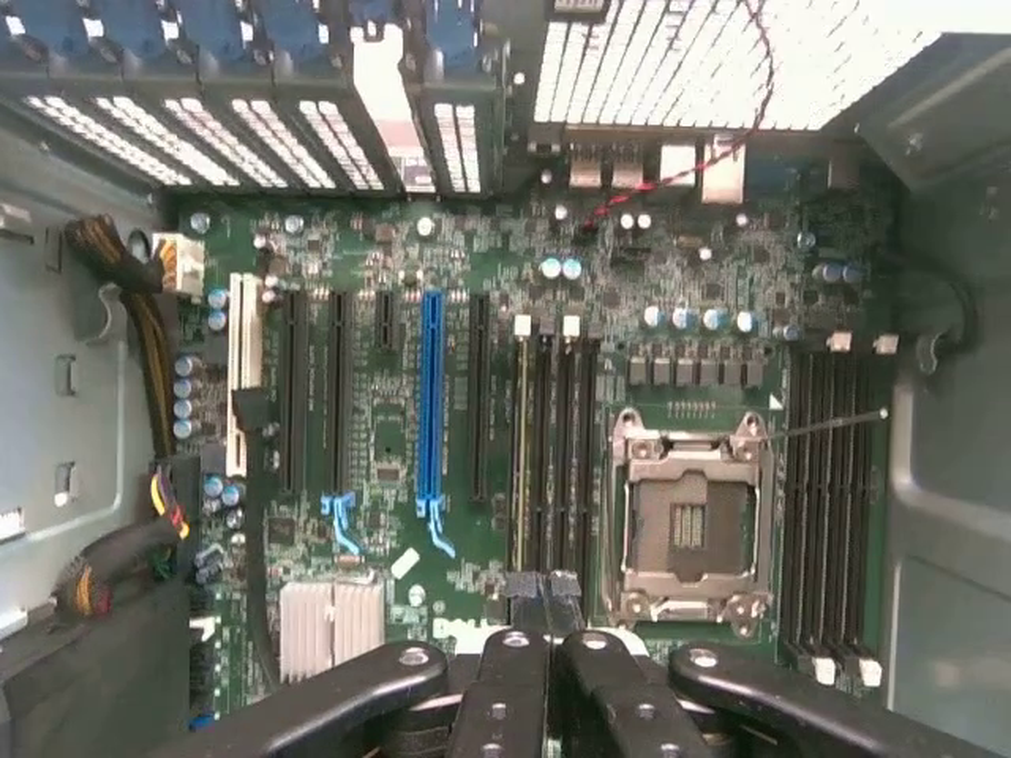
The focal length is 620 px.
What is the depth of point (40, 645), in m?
0.185
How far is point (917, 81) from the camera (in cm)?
19.6
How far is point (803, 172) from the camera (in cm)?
27.1
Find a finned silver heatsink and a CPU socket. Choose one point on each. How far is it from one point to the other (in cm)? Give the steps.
Finned silver heatsink: pixel (332, 619), depth ≈ 27.4 cm
CPU socket: pixel (692, 490), depth ≈ 27.7 cm
Gap in the image plane ≈ 17.0 cm
Depth gap = 27.7 − 27.4 = 0.3 cm
Total distance = √(gap in the image plane² + depth gap²) = √(17.0² + 0.3²) = 17.0 cm
